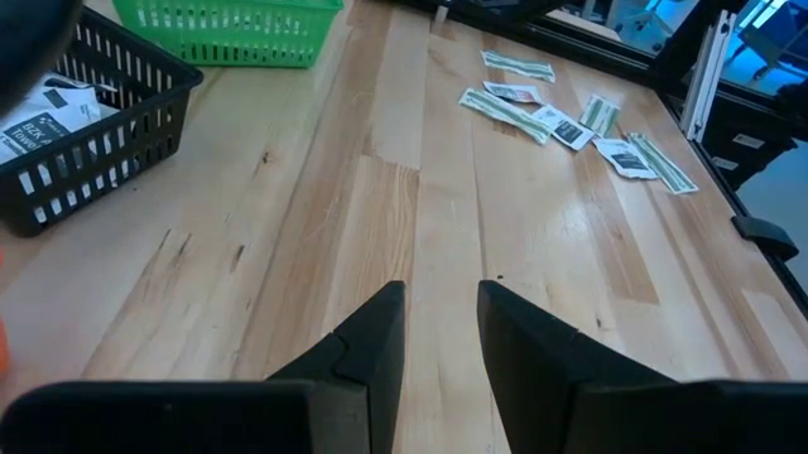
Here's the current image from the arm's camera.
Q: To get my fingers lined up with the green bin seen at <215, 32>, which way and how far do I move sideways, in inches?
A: 5.7 inches to the left.
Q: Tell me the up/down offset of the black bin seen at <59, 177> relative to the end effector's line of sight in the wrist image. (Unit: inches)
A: 0.7 inches up.
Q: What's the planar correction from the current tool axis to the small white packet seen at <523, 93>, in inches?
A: 4.4 inches to the right / 1.8 inches up.
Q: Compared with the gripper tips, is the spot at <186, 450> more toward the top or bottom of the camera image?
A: Bottom.
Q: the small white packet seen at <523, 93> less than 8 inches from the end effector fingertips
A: No.
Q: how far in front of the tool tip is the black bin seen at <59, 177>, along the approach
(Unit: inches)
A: Approx. 2.9 inches.
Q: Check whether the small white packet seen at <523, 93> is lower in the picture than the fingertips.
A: No.
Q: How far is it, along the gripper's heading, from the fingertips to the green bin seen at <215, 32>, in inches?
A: Approx. 8.6 inches.
